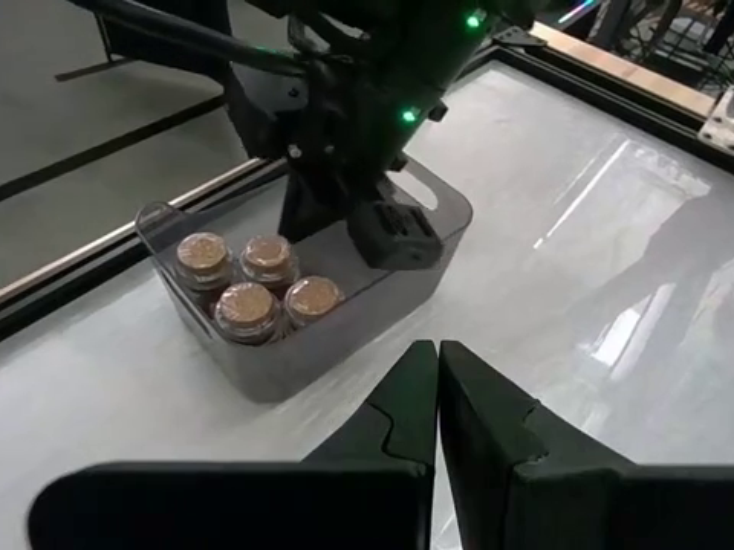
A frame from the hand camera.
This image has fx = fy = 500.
distance from camera to the spot at pixel (673, 42)? Reply in plain English. The z-distance from the camera to the spot at pixel (673, 42) is 2.33m.
which of the spot at pixel (589, 401) and the spot at pixel (78, 98) does the camera see from farther away
Reply in plain English. Between the spot at pixel (589, 401) and the spot at pixel (78, 98), the object deeper in the scene is the spot at pixel (78, 98).
Estimate how far from the lens the spot at pixel (532, 338) is. Reply in plain English. The range from the camera to the spot at pixel (532, 338) is 0.38m.
For this image, is the spot at pixel (198, 72) less than 2.7m away from the camera? Reply YES or NO. YES
Camera distance of the spot at pixel (101, 155)? Reply in plain English. The camera is separated from the spot at pixel (101, 155) by 1.72m.
Quick one: depth of the spot at pixel (632, 258)? Reply in plain English. The picture puts the spot at pixel (632, 258) at a depth of 0.44m.
